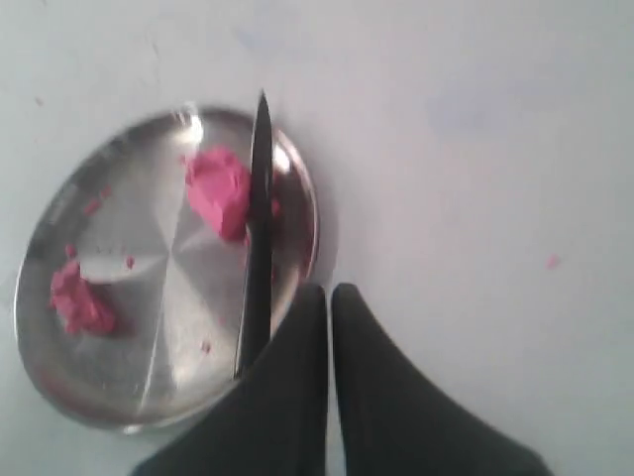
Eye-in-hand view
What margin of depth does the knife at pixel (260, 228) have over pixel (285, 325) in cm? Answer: approx. 30.8 centimeters
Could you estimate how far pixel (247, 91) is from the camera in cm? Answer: approx. 50.1 centimeters
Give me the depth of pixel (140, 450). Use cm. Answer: approx. 34.6 centimeters
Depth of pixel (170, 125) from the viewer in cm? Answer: approx. 49.5 centimeters
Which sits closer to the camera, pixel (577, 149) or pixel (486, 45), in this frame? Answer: pixel (577, 149)
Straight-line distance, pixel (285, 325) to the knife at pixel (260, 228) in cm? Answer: approx. 31.1 centimeters
